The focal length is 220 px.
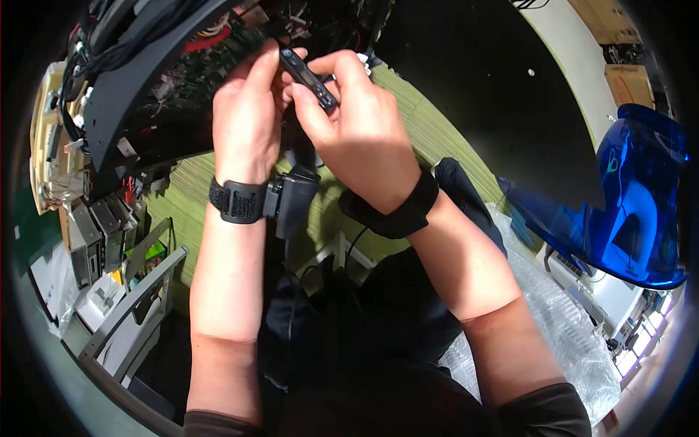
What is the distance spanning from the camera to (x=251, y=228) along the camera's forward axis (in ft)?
0.60

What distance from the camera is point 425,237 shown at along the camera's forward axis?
0.18 m

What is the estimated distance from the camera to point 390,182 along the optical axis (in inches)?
6.10

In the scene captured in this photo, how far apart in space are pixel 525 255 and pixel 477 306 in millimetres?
480

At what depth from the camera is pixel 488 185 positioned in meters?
0.75

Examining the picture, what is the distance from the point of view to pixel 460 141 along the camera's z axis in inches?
27.22

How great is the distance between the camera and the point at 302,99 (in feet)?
0.50

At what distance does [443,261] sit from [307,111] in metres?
0.17

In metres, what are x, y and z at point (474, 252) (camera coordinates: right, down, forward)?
(0.111, 0.033, 0.186)

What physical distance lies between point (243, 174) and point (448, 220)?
16.8 cm

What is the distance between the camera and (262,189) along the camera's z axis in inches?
6.81

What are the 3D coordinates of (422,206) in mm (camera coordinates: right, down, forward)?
(51, -7, 163)

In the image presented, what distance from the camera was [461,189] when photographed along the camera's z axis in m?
0.36

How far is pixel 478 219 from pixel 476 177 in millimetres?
526

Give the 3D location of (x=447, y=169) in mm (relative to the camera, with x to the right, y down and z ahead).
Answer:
(187, -95, 419)

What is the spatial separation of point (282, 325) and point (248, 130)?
29.8 cm

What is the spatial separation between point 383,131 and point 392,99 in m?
0.03

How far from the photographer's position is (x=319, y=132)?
15.4 centimetres
